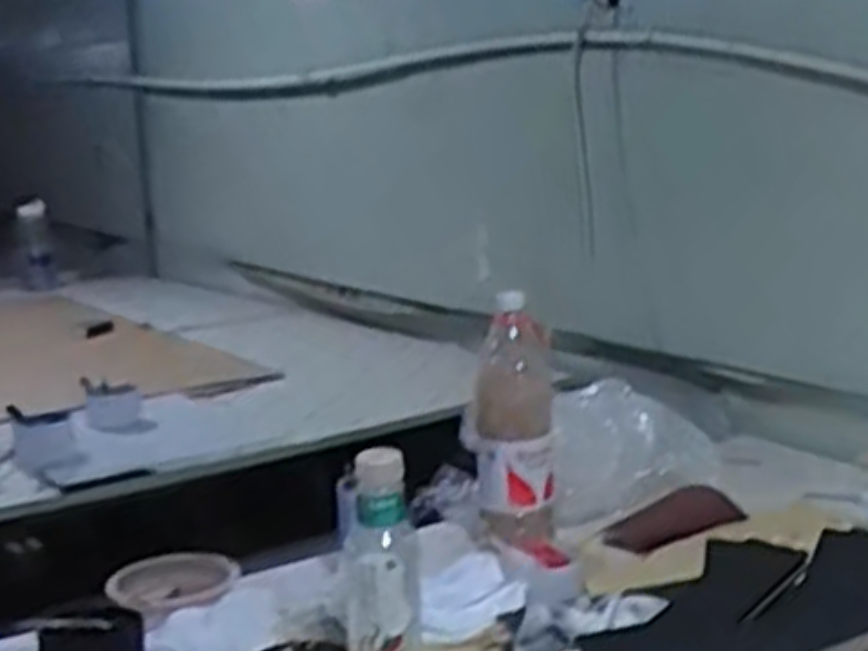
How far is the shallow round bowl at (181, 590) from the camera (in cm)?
117.3
